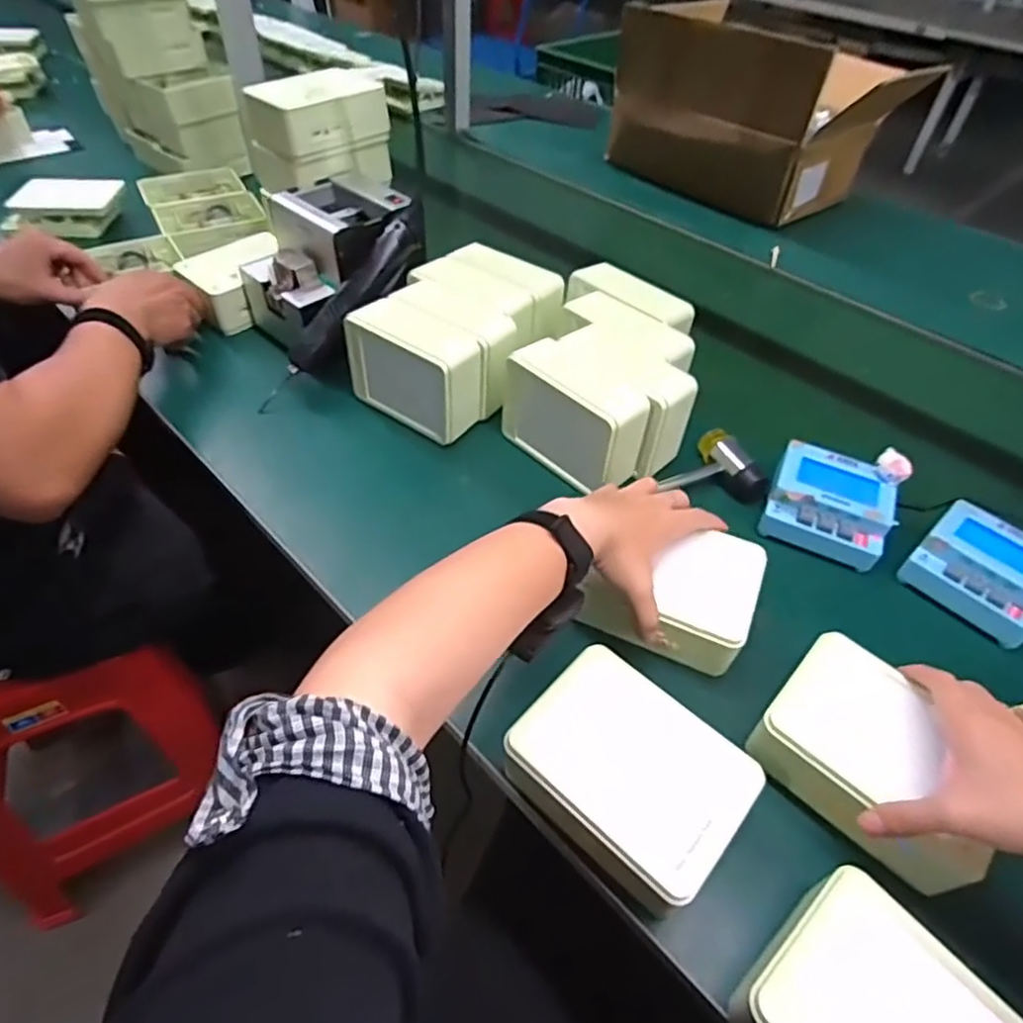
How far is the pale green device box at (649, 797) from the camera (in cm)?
41.7
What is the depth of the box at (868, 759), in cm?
42.9
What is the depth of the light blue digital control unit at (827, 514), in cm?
59.3
